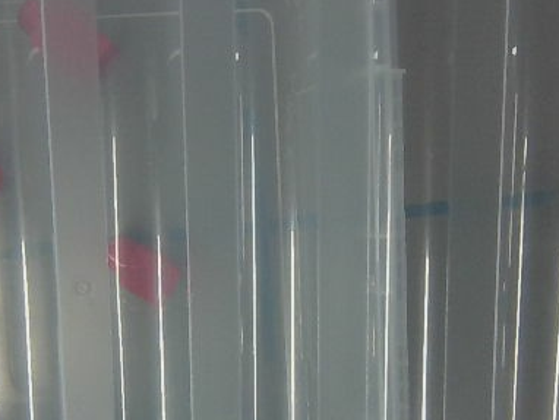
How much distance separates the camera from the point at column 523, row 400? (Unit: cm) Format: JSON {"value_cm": 52.3}
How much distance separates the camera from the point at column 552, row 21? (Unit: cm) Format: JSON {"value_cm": 49.9}
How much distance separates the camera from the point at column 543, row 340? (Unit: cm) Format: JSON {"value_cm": 52.0}
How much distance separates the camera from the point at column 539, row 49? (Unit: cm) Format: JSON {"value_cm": 50.1}
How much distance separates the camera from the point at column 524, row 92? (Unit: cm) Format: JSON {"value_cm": 50.3}
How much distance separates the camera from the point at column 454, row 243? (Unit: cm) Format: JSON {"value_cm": 50.9}
